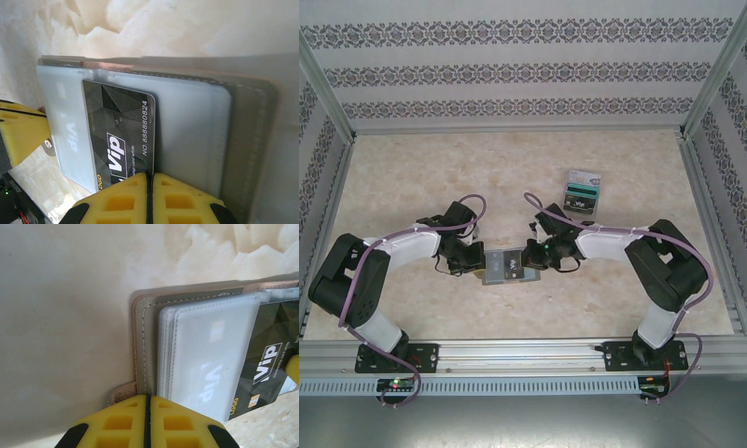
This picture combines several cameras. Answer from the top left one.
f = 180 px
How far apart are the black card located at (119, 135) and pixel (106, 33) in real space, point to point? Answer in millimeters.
Close to 53 millimeters.
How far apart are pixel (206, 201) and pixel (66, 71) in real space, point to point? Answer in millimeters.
Close to 103 millimeters.
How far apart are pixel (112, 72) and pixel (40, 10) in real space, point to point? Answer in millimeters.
Close to 82 millimeters.
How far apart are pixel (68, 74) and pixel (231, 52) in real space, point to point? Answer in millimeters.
Close to 92 millimeters.
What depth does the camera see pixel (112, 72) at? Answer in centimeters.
It's 9 centimeters away.
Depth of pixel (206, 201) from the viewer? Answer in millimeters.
About 65 millimeters from the camera.
